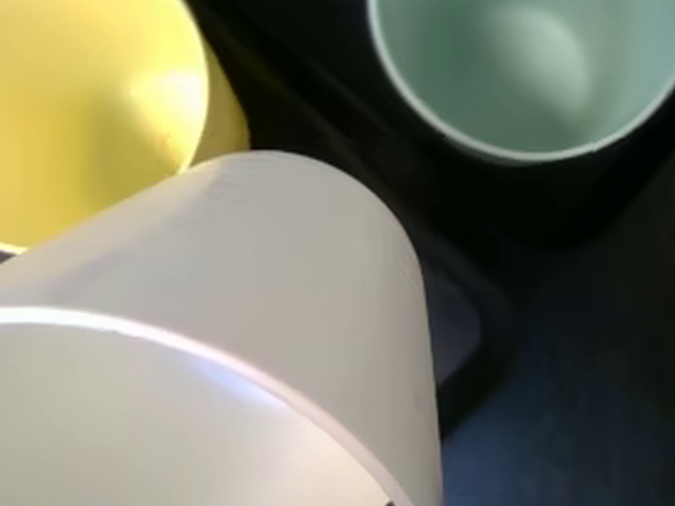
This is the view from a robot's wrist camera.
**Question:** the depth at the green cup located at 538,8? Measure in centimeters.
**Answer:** 24.7

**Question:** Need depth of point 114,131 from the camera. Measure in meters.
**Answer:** 0.272

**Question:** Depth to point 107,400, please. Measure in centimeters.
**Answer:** 12.8

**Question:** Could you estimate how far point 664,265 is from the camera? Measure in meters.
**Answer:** 0.248

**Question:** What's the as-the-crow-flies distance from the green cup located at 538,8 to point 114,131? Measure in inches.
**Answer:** 5.6

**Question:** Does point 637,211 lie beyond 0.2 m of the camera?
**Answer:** yes

